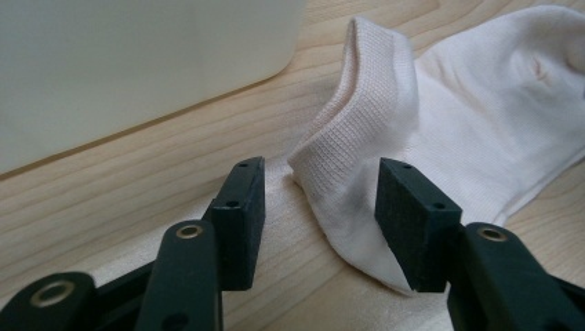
Q: Would you say the raised cuff located at (359, 130) or the spot at (440, 59) is farther from the camera?
A: spot at (440, 59)
Q: I'd like the distance from the camera to the spot at (123, 272). (Unit: centimetres) Leave out the unit.
A: 9.4
Q: Can you tell how far the spot at (170, 199) is from the camera (centimetres)? Leave out the unit.
A: 10.8
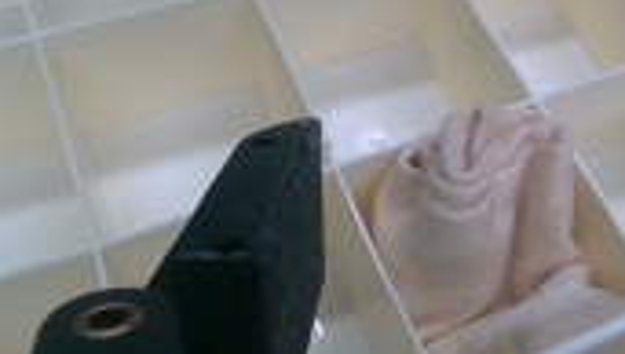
Q: Would you say the spot at (261, 217) or the spot at (396, 301) is farther from the camera?
A: spot at (396, 301)
Q: I'd like the distance from the camera to the rolled pink cloth located at (487, 209). (Unit: centimetres) Leave out the unit.
A: 18.2
Q: Can you tell how far the spot at (250, 257) is from the camera (centimetres)? Leave out the unit.
A: 7.6
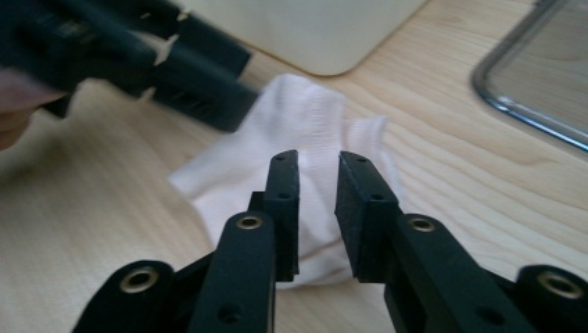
Q: Would you say the cloth located at (305, 131) or the spot at (479, 33) is farther from the camera?
A: spot at (479, 33)
Q: I'd like the distance from the camera to the spot at (572, 42). (Unit: centimetres) Leave out the unit.
A: 20.7
Q: Can you tell how far the spot at (200, 110) is from the camera (centimetres)? Leave out the unit.
A: 12.9
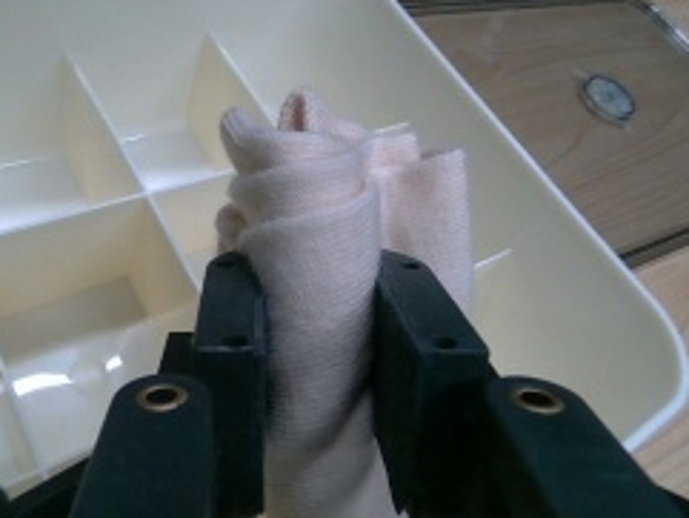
Q: Would you say the rolled pale pink cloth located at (341, 230) or the spot at (596, 256) is farther from the camera?
A: spot at (596, 256)
Q: I'd like the distance from the camera to the spot at (250, 479). (Unit: centimetres) Leave out the unit.
A: 7.8
Q: Can you tell how far the spot at (427, 138) is from the camera (centimetres)? Leave out the unit.
A: 24.7
